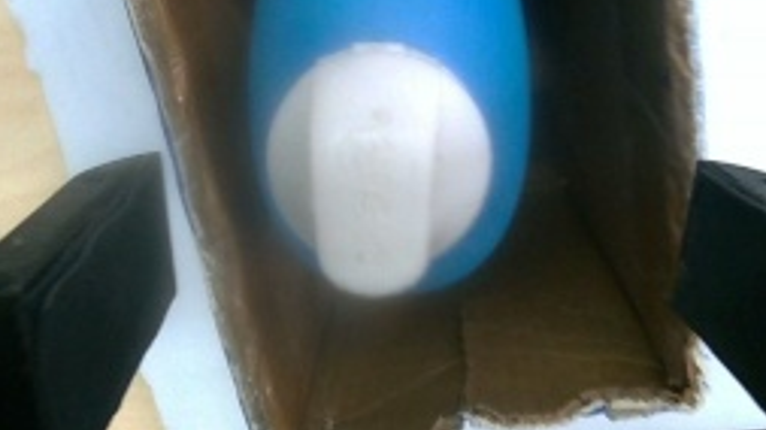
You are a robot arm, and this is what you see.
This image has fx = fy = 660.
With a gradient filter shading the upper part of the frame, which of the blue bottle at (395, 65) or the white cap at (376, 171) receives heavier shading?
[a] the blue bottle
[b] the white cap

a

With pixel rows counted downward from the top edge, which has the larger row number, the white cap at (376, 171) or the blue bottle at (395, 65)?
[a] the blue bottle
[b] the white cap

b

